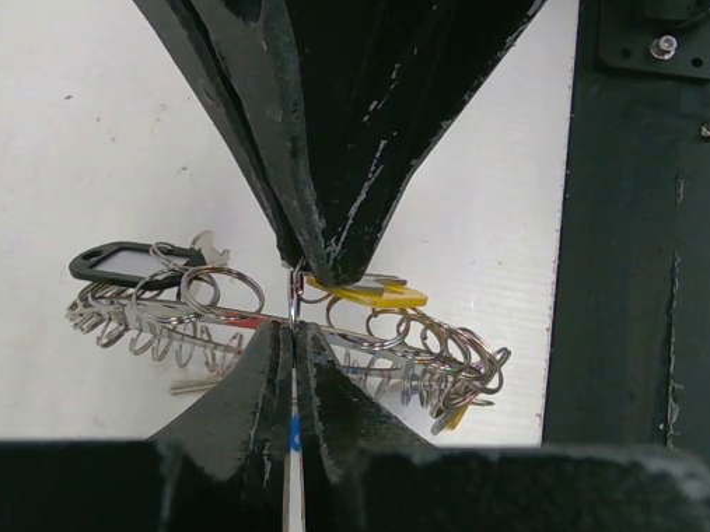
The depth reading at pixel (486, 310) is 33 centimeters.
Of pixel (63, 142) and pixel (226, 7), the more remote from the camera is pixel (63, 142).
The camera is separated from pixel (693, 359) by 33 centimeters.
